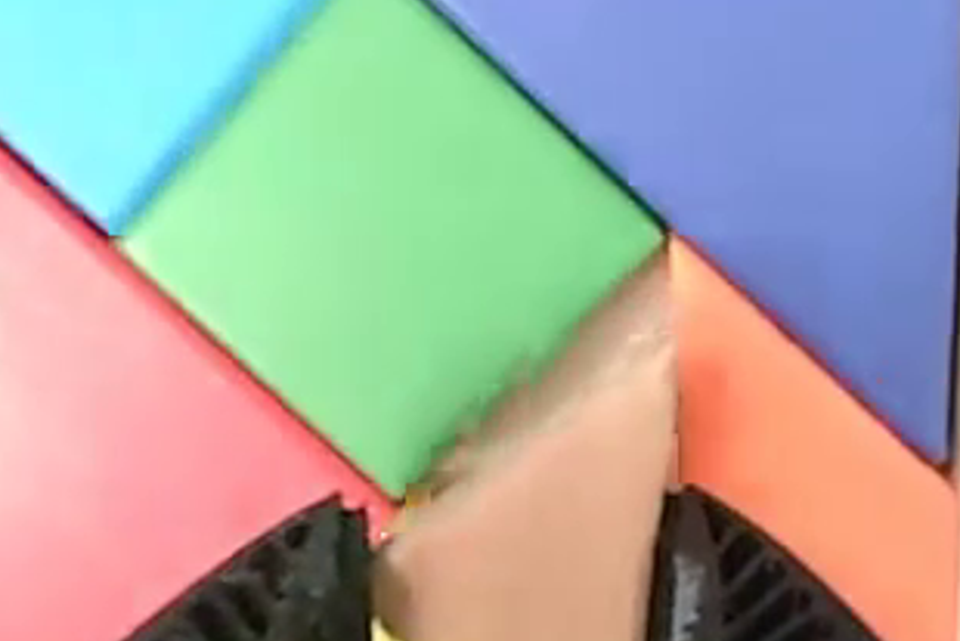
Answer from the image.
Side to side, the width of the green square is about 3.6 cm.
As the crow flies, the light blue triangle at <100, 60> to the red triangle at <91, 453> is 3.9 cm.
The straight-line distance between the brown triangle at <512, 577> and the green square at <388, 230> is 3.4 cm.
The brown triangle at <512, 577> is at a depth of 12.3 cm.
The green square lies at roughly 13.0 cm from the camera.
